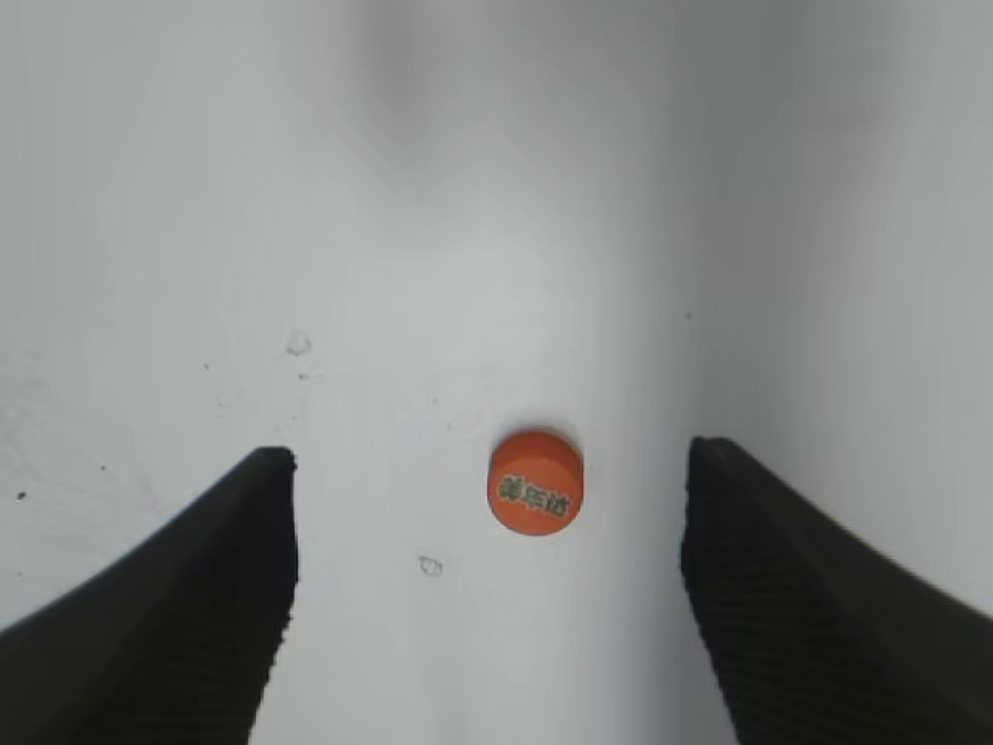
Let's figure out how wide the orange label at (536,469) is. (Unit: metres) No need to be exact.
0.03 m
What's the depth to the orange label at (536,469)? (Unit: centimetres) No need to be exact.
22 cm
